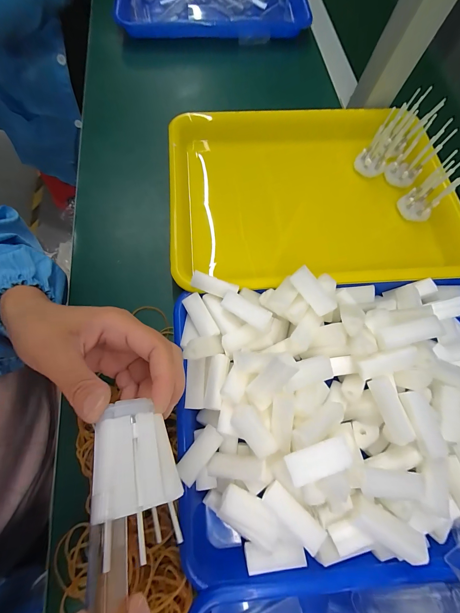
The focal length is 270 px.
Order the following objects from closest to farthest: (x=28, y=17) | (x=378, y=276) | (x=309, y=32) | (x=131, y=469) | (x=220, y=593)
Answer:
(x=131, y=469), (x=220, y=593), (x=378, y=276), (x=309, y=32), (x=28, y=17)

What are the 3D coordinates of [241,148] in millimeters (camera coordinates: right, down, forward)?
(14, -224, 372)

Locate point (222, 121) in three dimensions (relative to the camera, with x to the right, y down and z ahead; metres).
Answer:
(-0.012, -0.247, 0.347)

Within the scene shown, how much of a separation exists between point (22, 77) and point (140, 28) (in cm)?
42.6

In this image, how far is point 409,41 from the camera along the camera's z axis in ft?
1.016

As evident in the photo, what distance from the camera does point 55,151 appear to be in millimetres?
800

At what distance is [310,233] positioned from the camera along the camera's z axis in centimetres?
44.8

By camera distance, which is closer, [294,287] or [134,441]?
[134,441]

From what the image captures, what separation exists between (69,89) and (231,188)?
1.993ft

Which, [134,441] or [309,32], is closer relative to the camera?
[134,441]

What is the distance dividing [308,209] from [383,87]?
0.170 m

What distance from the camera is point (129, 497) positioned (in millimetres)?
134

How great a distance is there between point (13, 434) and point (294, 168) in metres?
0.458

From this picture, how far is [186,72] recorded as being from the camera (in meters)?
0.443

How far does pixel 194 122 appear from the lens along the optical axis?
13.45 inches

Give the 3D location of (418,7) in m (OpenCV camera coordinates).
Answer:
(0.194, -0.312, 0.283)

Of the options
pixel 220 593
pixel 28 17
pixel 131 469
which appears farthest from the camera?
pixel 28 17

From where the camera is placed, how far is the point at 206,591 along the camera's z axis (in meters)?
0.203

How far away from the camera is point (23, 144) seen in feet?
2.743

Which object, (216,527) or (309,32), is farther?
(309,32)

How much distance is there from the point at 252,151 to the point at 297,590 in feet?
1.507

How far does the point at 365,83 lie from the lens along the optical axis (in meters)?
0.364

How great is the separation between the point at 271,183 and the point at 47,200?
124.9cm
